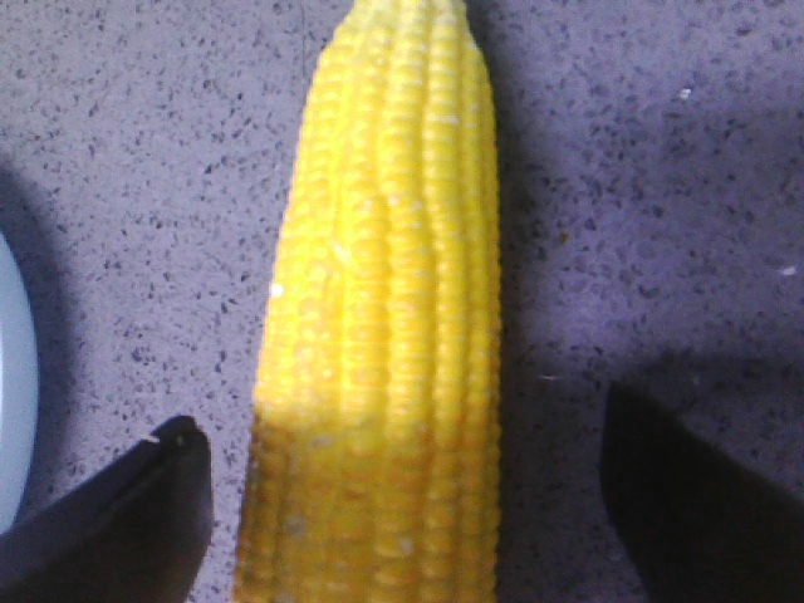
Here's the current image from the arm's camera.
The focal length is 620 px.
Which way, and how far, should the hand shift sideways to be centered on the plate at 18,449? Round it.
left by 11 centimetres

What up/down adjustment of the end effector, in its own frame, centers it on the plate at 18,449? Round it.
down by 4 centimetres

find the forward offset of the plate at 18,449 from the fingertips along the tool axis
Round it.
5 centimetres

